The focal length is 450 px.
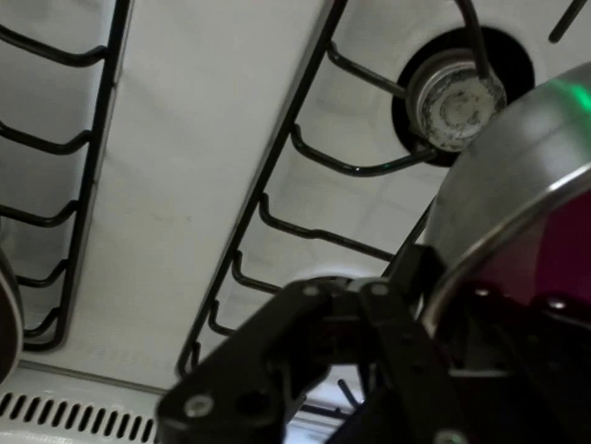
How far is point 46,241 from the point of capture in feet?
1.22

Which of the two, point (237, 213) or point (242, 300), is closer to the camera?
point (237, 213)

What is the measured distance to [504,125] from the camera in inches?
5.37

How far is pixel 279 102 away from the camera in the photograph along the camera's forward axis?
297 mm

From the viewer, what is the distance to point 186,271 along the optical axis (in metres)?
0.38

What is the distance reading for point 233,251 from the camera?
36.5 centimetres

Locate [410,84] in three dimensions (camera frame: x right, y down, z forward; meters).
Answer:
(0.080, -0.095, 0.306)

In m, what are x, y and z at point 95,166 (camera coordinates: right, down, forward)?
(-0.137, -0.038, 0.325)

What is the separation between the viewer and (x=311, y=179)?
0.34 meters

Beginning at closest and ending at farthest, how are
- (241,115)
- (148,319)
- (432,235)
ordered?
(432,235)
(241,115)
(148,319)

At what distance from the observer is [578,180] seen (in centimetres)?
10.2

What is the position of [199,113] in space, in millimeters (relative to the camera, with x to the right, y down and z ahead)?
(-62, -70, 301)

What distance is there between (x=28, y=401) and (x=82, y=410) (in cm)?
4.4

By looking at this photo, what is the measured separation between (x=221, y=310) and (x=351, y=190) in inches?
6.33

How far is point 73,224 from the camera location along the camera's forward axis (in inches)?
14.11

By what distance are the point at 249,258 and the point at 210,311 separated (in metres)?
0.06

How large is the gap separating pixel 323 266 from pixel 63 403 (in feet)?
0.88

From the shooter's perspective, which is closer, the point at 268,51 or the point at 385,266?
the point at 268,51

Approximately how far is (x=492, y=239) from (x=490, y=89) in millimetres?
222

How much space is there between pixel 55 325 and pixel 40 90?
0.694 ft

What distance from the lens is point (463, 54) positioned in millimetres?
294

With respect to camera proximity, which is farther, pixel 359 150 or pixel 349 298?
pixel 359 150

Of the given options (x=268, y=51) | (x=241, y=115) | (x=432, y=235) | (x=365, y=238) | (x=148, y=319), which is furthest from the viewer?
(x=148, y=319)
